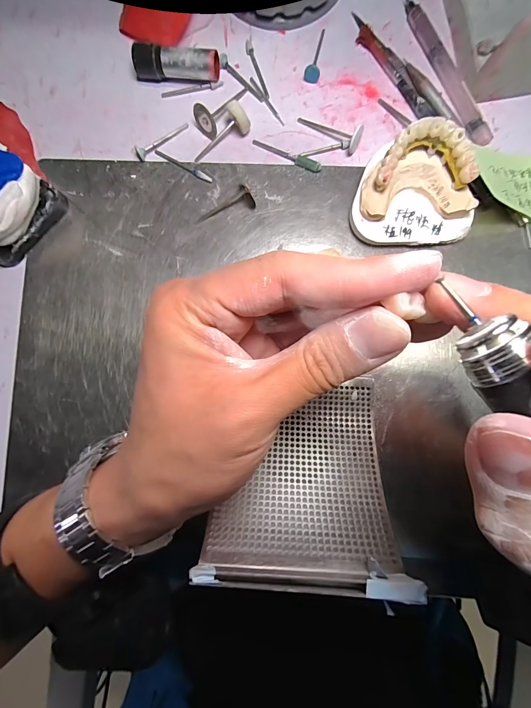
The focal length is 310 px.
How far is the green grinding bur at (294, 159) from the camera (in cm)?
22.0
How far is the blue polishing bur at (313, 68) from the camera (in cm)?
22.3
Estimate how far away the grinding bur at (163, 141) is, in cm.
22.3
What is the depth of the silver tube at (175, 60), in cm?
21.8
